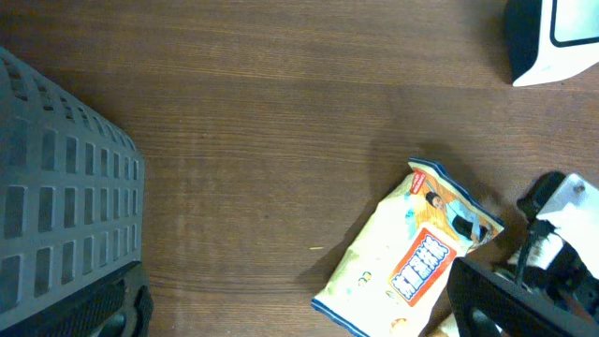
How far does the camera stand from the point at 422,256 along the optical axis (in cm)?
34.5

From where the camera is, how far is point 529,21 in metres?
0.363

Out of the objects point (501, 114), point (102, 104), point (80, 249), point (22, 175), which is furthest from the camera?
point (501, 114)

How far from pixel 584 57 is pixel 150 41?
53.0cm

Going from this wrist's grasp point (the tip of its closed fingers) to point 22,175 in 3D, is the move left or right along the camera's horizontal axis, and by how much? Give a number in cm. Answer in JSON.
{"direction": "left", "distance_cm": 14.3}

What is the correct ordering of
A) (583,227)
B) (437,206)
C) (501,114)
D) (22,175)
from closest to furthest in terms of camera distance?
(22,175)
(583,227)
(437,206)
(501,114)

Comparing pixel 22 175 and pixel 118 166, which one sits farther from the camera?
pixel 118 166

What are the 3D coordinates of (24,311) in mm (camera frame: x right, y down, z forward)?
(-145, 74, 158)

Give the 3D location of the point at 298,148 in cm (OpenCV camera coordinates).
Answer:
(-0.4, -2.6, 38.5)

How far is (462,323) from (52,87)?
0.869ft

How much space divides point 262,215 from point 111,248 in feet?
0.529

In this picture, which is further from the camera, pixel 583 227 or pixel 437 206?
pixel 437 206

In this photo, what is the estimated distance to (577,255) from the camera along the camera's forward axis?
26.7 cm

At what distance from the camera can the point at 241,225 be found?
1.219 ft

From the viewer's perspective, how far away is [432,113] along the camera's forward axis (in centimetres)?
40.0

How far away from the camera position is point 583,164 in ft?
1.328

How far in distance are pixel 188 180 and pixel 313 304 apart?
0.209 meters

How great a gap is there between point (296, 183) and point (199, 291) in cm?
17.3

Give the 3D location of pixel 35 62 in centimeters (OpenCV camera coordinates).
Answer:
(-33.3, -13.4, 37.7)

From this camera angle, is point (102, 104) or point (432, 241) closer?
point (432, 241)

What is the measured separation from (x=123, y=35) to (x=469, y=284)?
1.503 ft

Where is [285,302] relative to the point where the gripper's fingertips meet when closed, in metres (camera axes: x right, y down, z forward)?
(-0.017, 0.127, 0.270)

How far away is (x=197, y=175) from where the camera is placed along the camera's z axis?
375 millimetres

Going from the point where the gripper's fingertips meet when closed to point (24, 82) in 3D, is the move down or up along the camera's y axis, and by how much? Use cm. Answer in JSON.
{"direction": "up", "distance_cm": 8.1}

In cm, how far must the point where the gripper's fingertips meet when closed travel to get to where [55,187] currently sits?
17.5

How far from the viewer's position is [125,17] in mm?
389

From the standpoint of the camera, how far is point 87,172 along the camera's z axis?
0.733 ft
